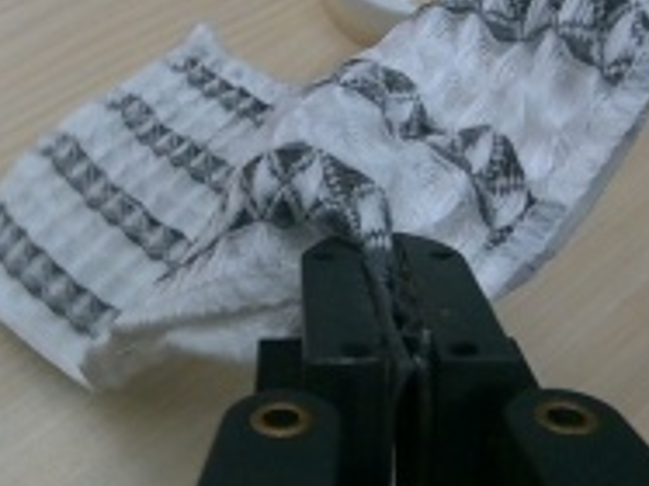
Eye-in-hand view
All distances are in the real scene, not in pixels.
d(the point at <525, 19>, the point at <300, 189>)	56 mm.
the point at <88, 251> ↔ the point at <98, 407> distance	57 mm.
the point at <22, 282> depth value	260 mm.
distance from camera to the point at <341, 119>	119 mm.
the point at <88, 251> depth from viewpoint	268 mm.
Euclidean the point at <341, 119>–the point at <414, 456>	58 mm.
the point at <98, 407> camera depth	242 mm.
